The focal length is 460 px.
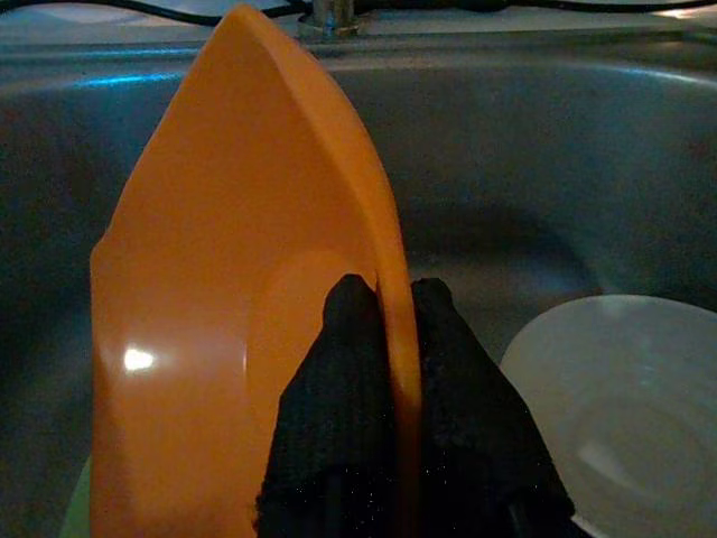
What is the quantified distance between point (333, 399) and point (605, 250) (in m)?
0.32

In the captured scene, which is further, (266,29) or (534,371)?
(534,371)

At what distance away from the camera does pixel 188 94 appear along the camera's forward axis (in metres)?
0.14

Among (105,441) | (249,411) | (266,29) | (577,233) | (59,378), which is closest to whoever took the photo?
(266,29)

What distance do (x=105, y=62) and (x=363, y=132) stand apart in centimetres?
23.1

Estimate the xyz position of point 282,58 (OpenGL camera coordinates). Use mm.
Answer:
(-17, 47, -101)

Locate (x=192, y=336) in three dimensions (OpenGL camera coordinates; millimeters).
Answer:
(-72, -31, -193)

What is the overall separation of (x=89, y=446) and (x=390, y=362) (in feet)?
0.85

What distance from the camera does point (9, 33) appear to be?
0.28 metres

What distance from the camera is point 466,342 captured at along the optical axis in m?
0.07

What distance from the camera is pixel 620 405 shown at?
0.809 feet

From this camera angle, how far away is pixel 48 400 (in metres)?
0.26

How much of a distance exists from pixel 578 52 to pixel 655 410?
8.68 inches

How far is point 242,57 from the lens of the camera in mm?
119

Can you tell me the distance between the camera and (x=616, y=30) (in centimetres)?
30.9

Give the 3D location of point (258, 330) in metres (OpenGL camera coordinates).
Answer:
(-0.038, -0.025, -0.170)

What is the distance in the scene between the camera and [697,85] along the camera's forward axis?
259 millimetres

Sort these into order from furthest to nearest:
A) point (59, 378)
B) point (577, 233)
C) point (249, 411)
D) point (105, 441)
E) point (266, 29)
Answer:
point (577, 233)
point (59, 378)
point (105, 441)
point (249, 411)
point (266, 29)

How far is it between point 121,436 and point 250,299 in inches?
3.55

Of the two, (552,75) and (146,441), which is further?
(552,75)

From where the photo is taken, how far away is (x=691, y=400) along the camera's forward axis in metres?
0.24

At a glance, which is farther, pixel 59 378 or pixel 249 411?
pixel 59 378

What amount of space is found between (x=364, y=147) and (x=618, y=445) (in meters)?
0.23
